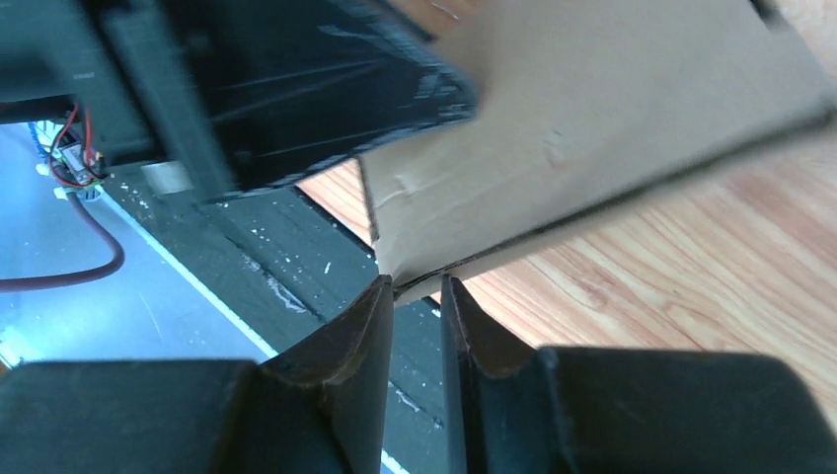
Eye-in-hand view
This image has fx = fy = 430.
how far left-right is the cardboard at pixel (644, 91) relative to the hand Right: 8.2 cm.
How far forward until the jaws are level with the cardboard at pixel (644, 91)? 4.4 cm.
